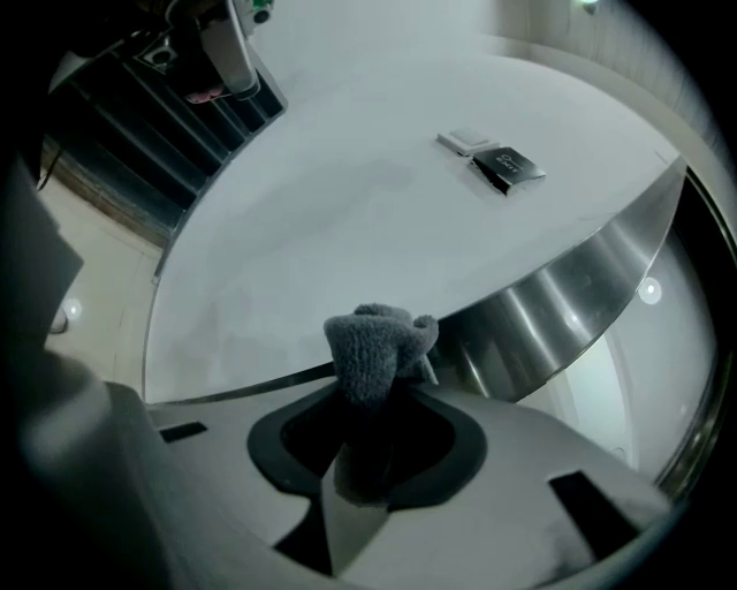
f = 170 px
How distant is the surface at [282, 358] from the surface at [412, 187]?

10.7 inches

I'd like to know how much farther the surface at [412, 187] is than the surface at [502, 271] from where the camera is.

3.0 inches

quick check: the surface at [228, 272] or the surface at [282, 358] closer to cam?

The surface at [282, 358]

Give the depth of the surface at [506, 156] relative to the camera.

7.2 inches

